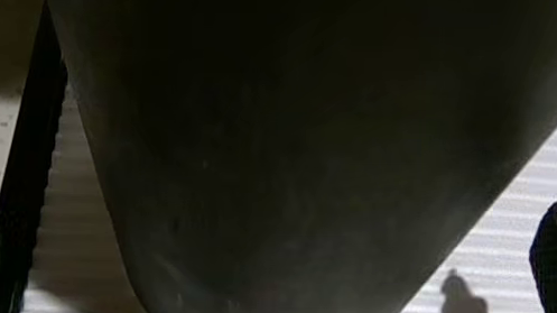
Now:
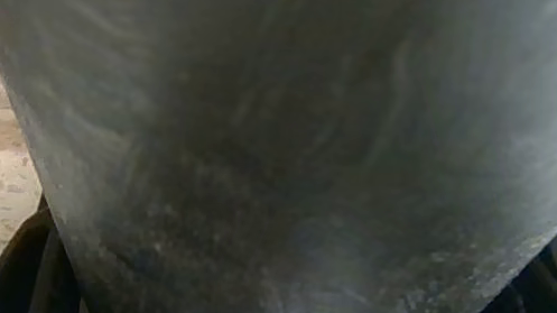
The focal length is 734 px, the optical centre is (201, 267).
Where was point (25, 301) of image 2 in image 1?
on the gripper
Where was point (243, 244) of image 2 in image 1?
on the gripper
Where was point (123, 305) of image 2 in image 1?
on the gripper
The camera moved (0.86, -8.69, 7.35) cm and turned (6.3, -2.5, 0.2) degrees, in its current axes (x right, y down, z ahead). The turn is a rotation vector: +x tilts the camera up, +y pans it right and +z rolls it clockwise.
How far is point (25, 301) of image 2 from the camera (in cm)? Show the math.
Same point in image 1: it moves with the camera, so can't triangulate
Estimated depth ≈ 11.2 cm
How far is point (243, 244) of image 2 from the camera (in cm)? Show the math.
Same point in image 1: it moves with the camera, so can't triangulate
Estimated depth ≈ 7.0 cm
